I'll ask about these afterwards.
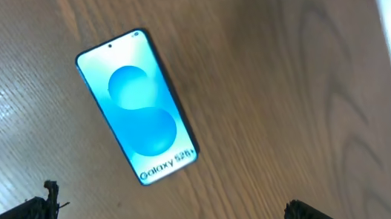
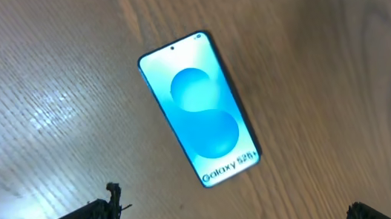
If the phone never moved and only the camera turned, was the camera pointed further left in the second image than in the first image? yes
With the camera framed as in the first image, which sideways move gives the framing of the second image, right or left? left
